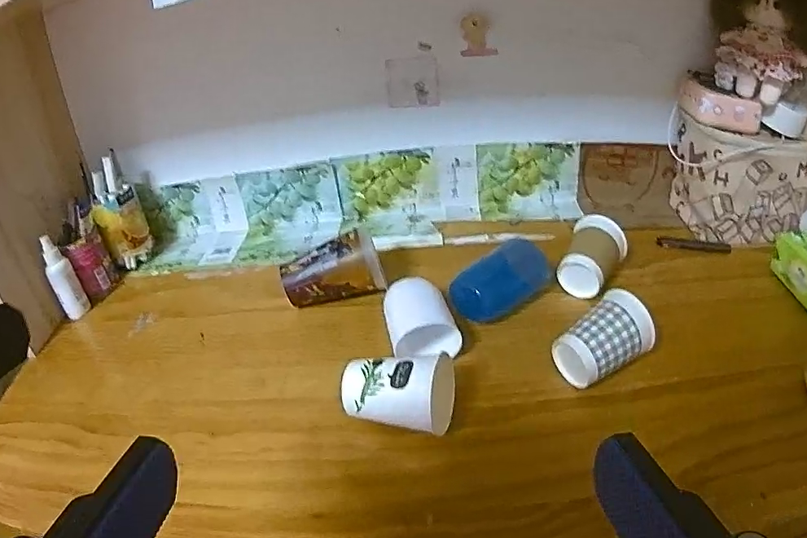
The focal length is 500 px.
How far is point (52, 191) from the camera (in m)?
0.629
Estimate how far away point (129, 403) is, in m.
0.502
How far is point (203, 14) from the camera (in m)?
0.582
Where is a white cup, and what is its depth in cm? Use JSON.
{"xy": [409, 393], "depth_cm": 39.7}
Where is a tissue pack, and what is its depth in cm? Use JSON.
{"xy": [802, 264], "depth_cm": 46.3}
